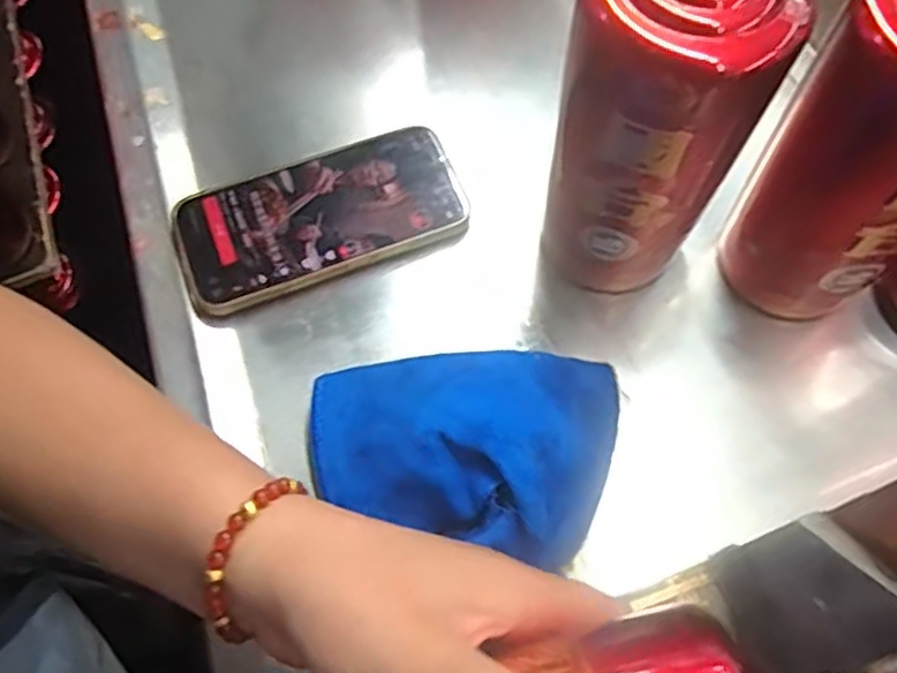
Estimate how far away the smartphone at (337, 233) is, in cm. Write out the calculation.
Edges: (180, 265), (455, 174)
True size across the view ≈ 16.6 cm
Size in pixels = sqrt((455 - 180)^2 + (265 - 174)^2) = 290 px
Focal length ≈ 730 px
Depth = focal length * true size / size in pixels = 730 * 16.6 / 290 = 41.8 cm
